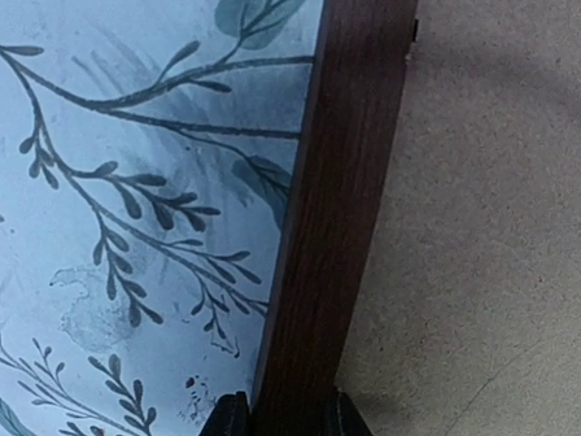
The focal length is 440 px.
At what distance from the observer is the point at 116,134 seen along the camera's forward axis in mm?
86

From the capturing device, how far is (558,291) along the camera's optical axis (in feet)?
0.320

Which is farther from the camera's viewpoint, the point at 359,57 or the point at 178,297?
the point at 178,297

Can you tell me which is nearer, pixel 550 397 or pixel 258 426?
pixel 258 426

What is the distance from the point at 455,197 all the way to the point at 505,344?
4.3 centimetres

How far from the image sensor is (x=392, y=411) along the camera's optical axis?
0.335 feet

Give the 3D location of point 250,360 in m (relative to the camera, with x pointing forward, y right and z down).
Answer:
(0.103, -0.009, 0.034)

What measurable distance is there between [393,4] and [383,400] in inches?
3.45

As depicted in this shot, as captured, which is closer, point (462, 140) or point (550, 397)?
point (462, 140)

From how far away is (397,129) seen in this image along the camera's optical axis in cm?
8.3

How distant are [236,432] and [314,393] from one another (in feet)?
0.066

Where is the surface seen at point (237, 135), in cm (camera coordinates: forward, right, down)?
(8.8, -1.1, -1.7)

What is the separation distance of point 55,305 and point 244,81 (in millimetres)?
69

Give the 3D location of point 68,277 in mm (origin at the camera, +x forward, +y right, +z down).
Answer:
(94, -52, 14)

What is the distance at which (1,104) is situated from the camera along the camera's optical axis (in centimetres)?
8.2

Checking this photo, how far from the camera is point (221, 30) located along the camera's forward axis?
82 millimetres

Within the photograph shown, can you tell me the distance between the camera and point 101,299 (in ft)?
0.315

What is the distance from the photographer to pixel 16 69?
0.080 metres

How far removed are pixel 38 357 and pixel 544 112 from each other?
13.7 centimetres

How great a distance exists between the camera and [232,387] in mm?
105

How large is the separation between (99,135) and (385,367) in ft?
0.270
